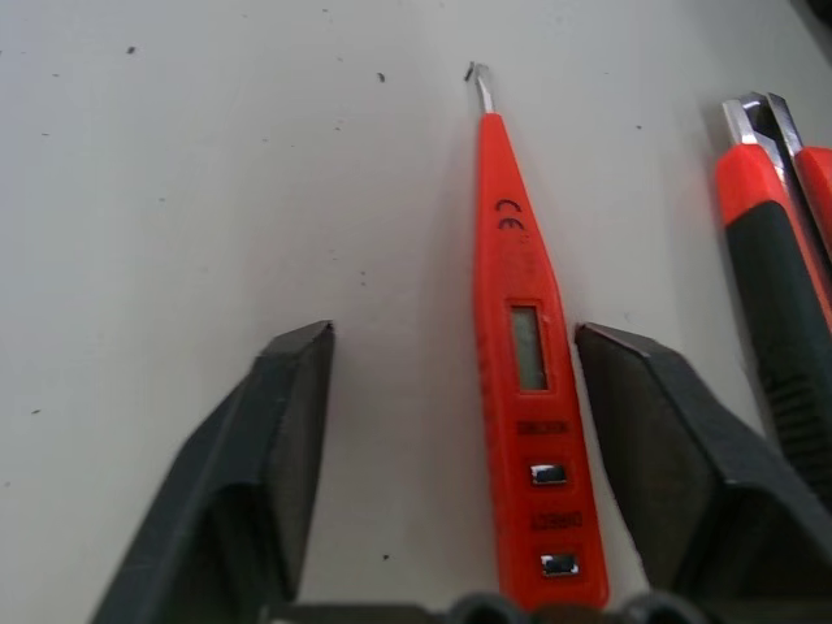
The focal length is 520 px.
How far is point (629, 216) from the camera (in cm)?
11.7
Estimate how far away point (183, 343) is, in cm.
10.0
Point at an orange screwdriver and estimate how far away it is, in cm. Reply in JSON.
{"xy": [550, 553], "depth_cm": 8.4}
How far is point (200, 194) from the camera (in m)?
0.109
